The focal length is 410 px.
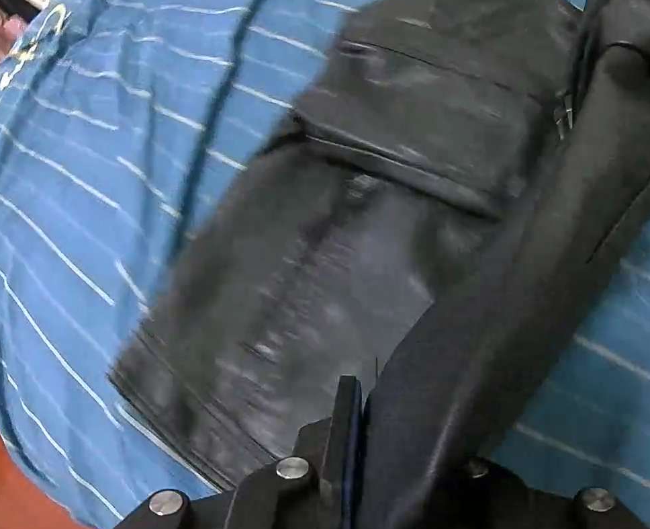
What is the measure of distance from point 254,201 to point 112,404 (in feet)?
0.512

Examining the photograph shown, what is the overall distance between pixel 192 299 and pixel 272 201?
0.240ft

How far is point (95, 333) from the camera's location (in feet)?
0.804

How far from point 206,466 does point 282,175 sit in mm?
173

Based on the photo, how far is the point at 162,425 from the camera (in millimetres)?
209

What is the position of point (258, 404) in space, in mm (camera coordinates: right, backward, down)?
(-35, -199, 70)

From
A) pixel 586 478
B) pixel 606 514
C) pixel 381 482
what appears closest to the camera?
pixel 606 514

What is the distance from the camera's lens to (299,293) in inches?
8.49

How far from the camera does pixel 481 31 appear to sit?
25.3cm

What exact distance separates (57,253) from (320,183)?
0.721 feet

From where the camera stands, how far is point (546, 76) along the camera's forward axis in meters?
0.229

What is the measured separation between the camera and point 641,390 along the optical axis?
16.9 cm

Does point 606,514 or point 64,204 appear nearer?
point 606,514

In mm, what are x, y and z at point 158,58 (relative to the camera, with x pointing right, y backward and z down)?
(-163, -334, -193)

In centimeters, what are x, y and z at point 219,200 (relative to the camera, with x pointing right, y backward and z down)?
(-6.7, -25.3, -4.0)

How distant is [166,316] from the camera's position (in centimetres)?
23.0

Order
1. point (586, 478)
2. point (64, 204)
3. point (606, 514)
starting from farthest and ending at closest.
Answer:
point (64, 204)
point (586, 478)
point (606, 514)

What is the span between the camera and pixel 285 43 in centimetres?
30.1

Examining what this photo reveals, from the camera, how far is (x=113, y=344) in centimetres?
23.9

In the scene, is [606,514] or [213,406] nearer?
[606,514]

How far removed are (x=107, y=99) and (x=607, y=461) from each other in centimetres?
47.6

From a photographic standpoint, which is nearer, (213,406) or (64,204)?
(213,406)

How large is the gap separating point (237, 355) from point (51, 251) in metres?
0.201
